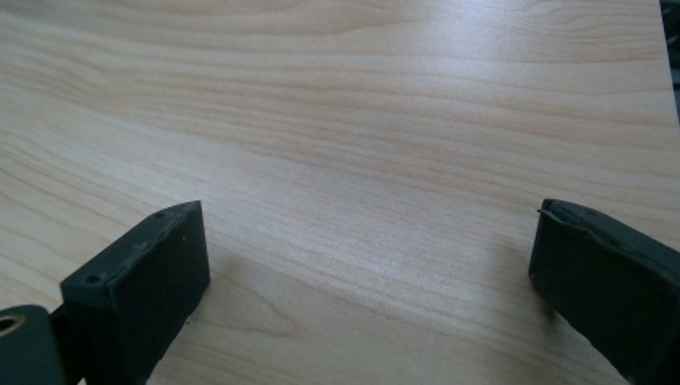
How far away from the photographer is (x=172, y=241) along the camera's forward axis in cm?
7.1

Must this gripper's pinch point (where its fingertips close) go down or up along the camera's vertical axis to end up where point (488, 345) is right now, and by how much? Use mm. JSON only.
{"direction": "down", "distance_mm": 34}

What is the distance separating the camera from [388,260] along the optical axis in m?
0.103

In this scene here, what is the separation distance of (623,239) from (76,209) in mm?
148

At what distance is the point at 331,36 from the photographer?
14.8cm

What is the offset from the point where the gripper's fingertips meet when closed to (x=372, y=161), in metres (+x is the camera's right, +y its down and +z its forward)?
(0.003, -0.017, 0.007)

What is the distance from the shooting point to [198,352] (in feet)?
0.306

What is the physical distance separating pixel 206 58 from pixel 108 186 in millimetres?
64

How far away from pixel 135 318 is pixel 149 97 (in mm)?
102

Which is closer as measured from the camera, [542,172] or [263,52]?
[542,172]

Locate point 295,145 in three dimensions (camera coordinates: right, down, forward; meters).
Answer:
(-0.015, -0.016, 0.123)

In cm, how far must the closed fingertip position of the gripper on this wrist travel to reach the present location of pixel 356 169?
1.5

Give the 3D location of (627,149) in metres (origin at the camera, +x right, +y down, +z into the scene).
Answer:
(0.099, -0.014, 0.119)

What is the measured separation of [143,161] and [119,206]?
0.018 m

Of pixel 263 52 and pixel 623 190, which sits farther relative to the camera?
pixel 263 52

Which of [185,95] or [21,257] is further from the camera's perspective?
[185,95]

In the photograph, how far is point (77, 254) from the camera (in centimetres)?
10.6

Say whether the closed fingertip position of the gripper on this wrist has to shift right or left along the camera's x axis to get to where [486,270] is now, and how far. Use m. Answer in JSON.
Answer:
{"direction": "right", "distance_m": 0.034}

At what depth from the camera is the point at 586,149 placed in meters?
0.119

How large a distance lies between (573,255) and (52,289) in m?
0.137

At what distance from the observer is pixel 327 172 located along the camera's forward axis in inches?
4.62

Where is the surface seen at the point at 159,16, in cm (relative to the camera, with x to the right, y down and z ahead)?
(-8.1, -7.9, 15.7)

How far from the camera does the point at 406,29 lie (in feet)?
0.488

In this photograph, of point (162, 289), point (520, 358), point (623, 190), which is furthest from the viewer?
point (623, 190)

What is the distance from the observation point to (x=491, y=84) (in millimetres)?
134

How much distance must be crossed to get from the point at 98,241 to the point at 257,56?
90mm

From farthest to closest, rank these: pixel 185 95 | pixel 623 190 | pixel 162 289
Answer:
pixel 185 95, pixel 623 190, pixel 162 289
